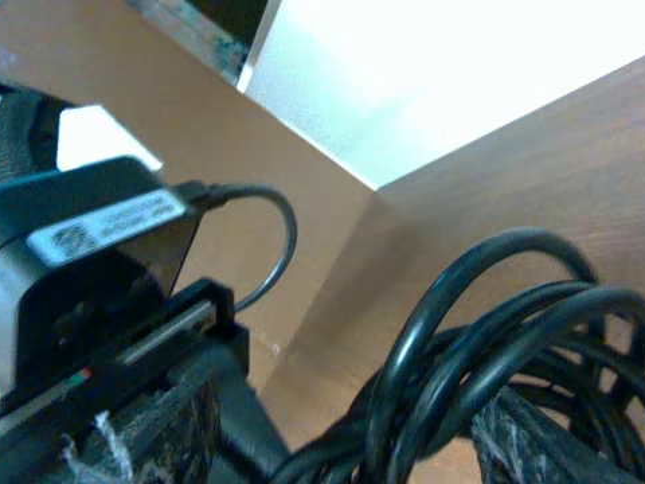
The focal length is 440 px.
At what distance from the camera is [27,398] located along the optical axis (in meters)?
0.119

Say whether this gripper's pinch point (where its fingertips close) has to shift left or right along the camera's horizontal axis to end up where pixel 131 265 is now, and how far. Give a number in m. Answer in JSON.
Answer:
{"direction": "left", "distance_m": 0.051}

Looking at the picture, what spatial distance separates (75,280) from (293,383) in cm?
68.5

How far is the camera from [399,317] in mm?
560

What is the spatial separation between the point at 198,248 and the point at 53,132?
2.343 feet

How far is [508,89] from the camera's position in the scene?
1.844 feet

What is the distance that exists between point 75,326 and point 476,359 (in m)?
0.096

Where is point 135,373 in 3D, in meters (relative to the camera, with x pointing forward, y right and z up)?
(0.130, -0.054, -0.038)

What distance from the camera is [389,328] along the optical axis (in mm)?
568

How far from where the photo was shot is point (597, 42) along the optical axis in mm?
448

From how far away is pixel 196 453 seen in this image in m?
0.082

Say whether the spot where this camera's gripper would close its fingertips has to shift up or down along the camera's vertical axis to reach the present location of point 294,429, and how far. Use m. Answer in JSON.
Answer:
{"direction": "down", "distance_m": 0.236}

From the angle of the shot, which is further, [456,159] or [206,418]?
[456,159]

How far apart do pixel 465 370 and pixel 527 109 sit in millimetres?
586

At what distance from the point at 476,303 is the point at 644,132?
217mm

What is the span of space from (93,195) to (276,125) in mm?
885

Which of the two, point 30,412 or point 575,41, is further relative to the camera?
point 575,41

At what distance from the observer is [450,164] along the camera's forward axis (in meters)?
0.709

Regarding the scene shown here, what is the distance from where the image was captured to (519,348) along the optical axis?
0.082m

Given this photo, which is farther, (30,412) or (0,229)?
(30,412)

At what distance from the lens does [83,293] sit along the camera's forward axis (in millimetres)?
100

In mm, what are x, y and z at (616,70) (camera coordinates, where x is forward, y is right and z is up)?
(458, 324, 189)

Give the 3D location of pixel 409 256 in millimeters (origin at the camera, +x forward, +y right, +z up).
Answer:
(643, 130, -21)

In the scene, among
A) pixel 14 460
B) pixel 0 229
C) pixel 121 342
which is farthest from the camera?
pixel 121 342

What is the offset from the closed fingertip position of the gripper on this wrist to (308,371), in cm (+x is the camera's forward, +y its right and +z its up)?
(61.8, -2.7, -17.6)

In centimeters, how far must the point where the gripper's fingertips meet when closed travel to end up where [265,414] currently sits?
4.5

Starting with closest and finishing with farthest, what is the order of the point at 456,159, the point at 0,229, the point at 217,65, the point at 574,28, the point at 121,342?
1. the point at 0,229
2. the point at 121,342
3. the point at 574,28
4. the point at 456,159
5. the point at 217,65
